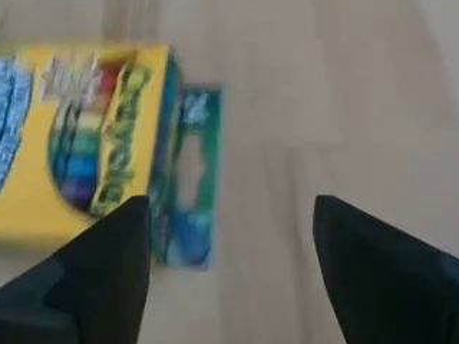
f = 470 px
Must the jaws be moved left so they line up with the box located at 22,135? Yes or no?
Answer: Yes
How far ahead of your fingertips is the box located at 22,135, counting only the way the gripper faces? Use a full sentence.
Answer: The forward offset of the box located at 22,135 from the gripper's fingertips along the tool axis is 4.2 centimetres.
